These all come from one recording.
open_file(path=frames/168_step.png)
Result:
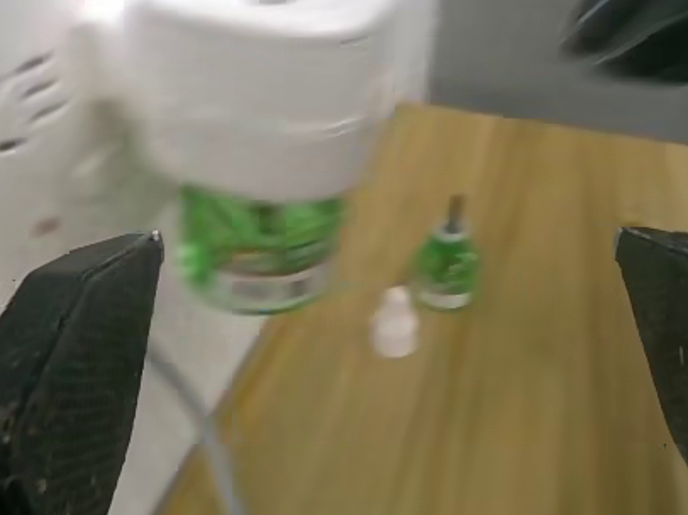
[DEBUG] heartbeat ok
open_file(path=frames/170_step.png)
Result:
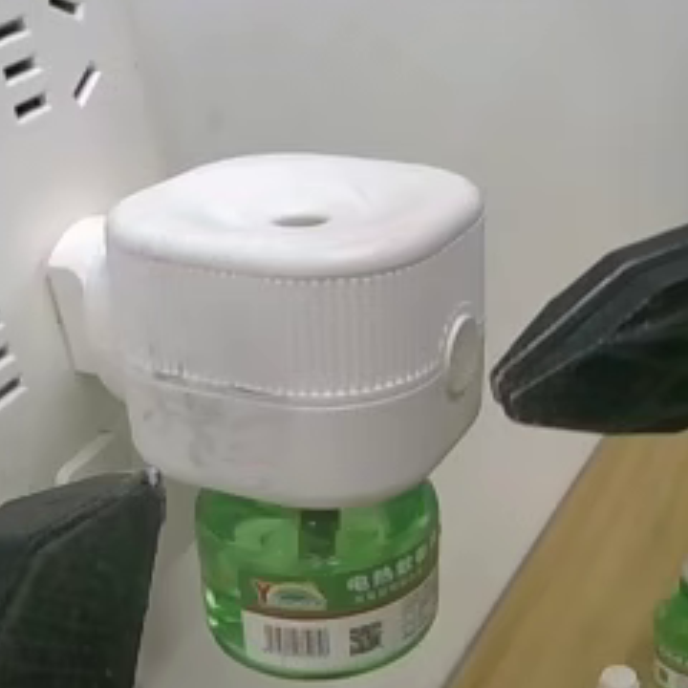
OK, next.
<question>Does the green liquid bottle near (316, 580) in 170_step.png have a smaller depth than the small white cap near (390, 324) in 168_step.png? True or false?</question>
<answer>True.</answer>
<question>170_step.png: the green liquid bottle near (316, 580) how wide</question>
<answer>Approximately 38 millimetres.</answer>
